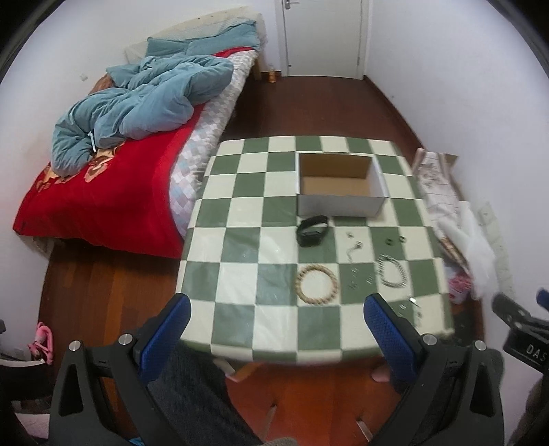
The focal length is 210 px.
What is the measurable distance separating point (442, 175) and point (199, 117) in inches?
42.23

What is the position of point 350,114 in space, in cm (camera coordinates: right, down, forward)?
(58.4, -93.7, 140.2)

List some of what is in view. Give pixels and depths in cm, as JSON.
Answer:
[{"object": "table", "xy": [240, 261], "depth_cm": 40.1}]

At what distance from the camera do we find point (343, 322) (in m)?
0.329

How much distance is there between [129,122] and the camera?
539 mm

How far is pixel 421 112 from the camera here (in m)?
0.984

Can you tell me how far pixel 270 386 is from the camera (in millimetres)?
621

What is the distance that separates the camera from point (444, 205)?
0.670m

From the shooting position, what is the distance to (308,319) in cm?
33.8

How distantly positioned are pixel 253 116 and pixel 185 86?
106.4cm

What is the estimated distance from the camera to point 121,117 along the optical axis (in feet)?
1.837

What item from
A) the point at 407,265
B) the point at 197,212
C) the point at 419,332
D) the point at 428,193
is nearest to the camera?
the point at 419,332

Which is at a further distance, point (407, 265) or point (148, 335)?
point (407, 265)

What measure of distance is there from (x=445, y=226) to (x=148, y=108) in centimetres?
115.2

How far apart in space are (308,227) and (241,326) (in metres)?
0.231

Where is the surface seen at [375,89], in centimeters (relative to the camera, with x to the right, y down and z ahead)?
(100.8, -144.9, 158.8)

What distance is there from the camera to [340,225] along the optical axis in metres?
0.422

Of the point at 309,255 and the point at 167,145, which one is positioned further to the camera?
the point at 167,145
